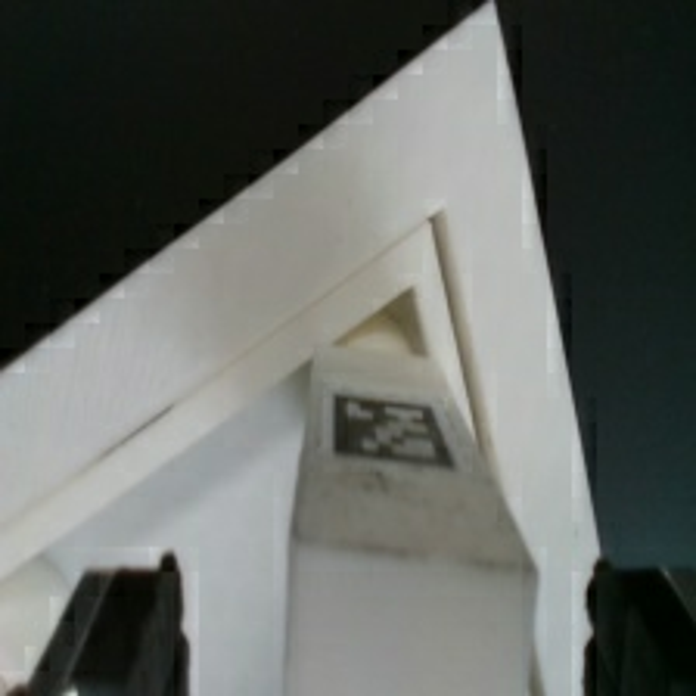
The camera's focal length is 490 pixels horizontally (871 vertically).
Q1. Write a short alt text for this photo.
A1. A close-up from a gripper camera shows white parts meeting at a corner against a dark background.

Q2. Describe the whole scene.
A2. A white corner-shaped piece points upward against a very dark background, with a white block sitting inside the corner. The block has a black-and-white square marker on its sloping face. Dark gripper fingers show at the lower left and lower right edges.

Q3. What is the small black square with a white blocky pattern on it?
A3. A fiducial marker tag

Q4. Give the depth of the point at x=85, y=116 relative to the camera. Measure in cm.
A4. 14.0

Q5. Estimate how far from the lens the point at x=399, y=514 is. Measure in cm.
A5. 6.7

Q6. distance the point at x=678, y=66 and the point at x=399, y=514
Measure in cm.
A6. 13.0

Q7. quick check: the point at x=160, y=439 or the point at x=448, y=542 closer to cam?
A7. point at x=448, y=542

